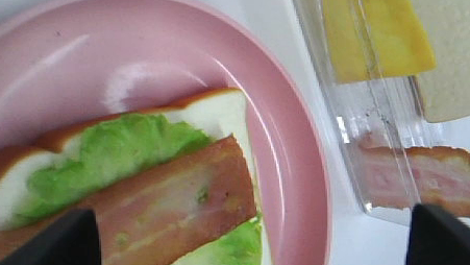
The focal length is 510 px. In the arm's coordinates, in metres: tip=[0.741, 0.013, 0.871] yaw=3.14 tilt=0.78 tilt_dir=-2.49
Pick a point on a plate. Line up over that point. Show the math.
Plate: at (89, 54)
Spot straight below the gripper: (79, 202)
Error right in the image ~ 0.009 m
Error up in the image ~ 0.062 m
Image right, in the arm's axes = (cos(yaw), sin(yaw)) = (cos(3.14), sin(3.14)) = (-1.000, 0.002)
Image up, in the arm's axes = (-sin(yaw), cos(yaw)) = (-0.002, -1.000)
Move = error right * image right + error up * image up = 0.009 * (-1.000, 0.002) + 0.062 * (-0.002, -1.000) = (-0.009, -0.062) m
Target = tip + move = (0.741, 0.013) + (-0.009, -0.062) = (0.732, -0.049) m
Length of the move = sqrt((-0.009)**2 + (-0.062)**2) = 0.063 m
Lined up before moving (within 0.02 m)? 0.063 >= 0.02, so no
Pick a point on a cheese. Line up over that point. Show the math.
Cheese: at (385, 44)
Spot straight below the gripper: (79, 202)
Error right in the image ~ 0.158 m
Error up in the image ~ 0.080 m
Image right, in the arm's axes = (cos(yaw), sin(yaw)) = (cos(3.14), sin(3.14)) = (-1.000, 0.002)
Image up, in the arm's axes = (-sin(yaw), cos(yaw)) = (-0.002, -1.000)
Move = error right * image right + error up * image up = 0.158 * (-1.000, 0.002) + 0.080 * (-0.002, -1.000) = (-0.158, -0.080) m
Target = tip + move = (0.741, 0.013) + (-0.158, -0.080) = (0.583, -0.067) m
Length of the move = sqrt((-0.158)**2 + (-0.080)**2) = 0.177 m
Lined up before moving (within 0.02 m)? 0.177 >= 0.02, so no
